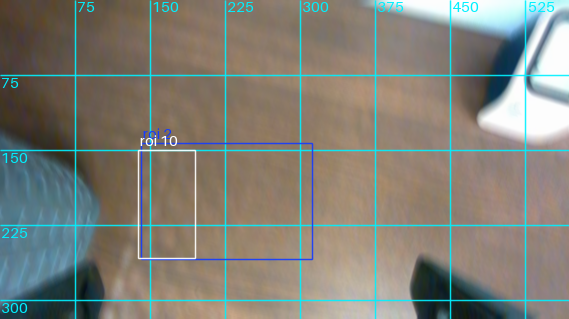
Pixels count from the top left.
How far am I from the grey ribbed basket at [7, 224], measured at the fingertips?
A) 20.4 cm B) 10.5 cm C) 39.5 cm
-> A
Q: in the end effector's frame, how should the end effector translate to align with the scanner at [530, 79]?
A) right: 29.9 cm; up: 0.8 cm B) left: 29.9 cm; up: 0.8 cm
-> A
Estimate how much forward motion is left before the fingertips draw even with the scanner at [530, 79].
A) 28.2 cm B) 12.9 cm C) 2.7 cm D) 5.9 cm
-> A
